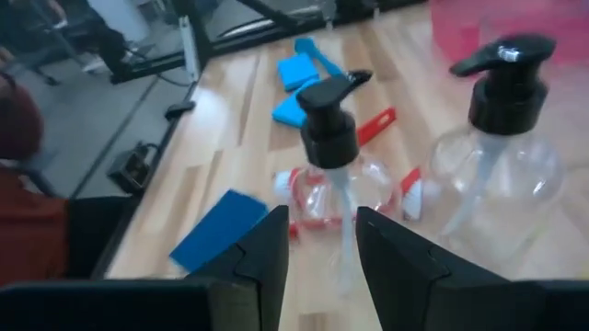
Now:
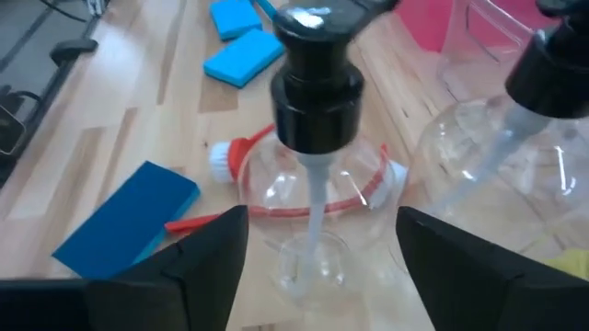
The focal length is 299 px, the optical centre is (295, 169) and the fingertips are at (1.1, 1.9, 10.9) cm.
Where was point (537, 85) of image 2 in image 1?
[484, 117]
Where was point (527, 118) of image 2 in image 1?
[490, 140]
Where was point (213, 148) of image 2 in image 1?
[278, 176]
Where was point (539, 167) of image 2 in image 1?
[514, 174]
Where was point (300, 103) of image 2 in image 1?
[318, 139]
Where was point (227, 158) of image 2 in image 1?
[288, 183]
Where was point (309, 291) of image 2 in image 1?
[352, 286]
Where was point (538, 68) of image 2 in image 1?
[482, 106]
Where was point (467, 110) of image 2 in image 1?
[452, 138]
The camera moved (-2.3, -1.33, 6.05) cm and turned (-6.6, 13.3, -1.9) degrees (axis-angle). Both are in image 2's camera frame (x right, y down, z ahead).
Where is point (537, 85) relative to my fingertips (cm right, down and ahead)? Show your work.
Same point in image 1: (484, 117)
Lens distortion: small
With the camera's turn undone = (484, 117) rotated by (6.6, -13.3, 1.9) degrees = (403, 93)
Shift in x = 403 - 537 = -134 px
Pixels from centre = 403 - 295 = 108 px
Depth = (focal length · move right - pixels from centre · move ahead) / shift = (299 · (-2.3) - 108 · 6.05) / (-134) = (-687.7 - 653.4) / (-134) = -1341.1 / (-134) = 10.0 cm
Right of the camera = (x - centre x) · depth / focal length = (537 - 295) · 10.0 / 299 = 8.1 cm
Down from the camera = (y - centre y) · depth / focal length = (85 - 169) · 10.0 / 299 = -2.8 cm
Offset = (right, down, depth) - fingertips = (8.1, -2.8, 10.0) - (1.1, 1.9, 10.9) = (7.0, -4.7, -0.9) cm
Between the fingers? no
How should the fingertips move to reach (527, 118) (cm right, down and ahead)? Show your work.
Same point in image 1: (490, 140)
Lens distortion: small
With the camera's turn undone = (490, 140) rotated by (6.6, -13.3, 1.9) degrees = (406, 115)
Shift in x = 406 - 527 = -121 px
Pixels from centre = 406 - 295 = 111 px
Depth = (focal length · move right - pixels from centre · move ahead) / shift = (299 · (-2.3) - 111 · 6.05) / (-121) = (-687.7 - 671.55) / (-121) = -1359.25 / (-121) = 11.2 cm
Right of the camera = (x - centre x) · depth / focal length = (527 - 295) · 11.2 / 299 = 8.7 cm
Down from the camera = (y - centre y) · depth / focal length = (118 - 169) · 11.2 / 299 = -1.9 cm
Offset = (right, down, depth) - fingertips = (8.7, -1.9, 11.2) - (1.1, 1.9, 10.9) = (7.6, -3.8, 0.3) cm
Between the fingers? no
